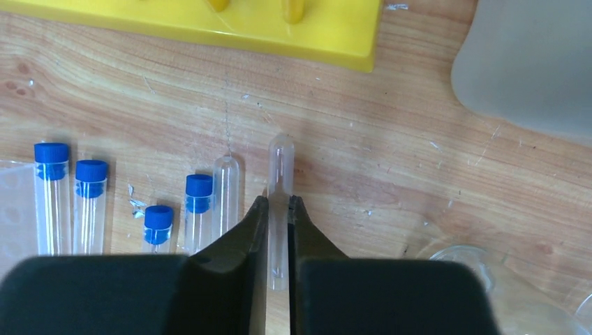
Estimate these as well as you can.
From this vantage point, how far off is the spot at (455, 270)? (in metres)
0.033 metres
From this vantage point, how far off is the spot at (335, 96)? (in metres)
0.143 metres
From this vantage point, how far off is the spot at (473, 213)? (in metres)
0.152 metres
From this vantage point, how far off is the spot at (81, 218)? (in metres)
0.153 metres
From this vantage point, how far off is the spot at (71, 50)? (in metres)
0.142 metres
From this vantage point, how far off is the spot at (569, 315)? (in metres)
0.160 metres
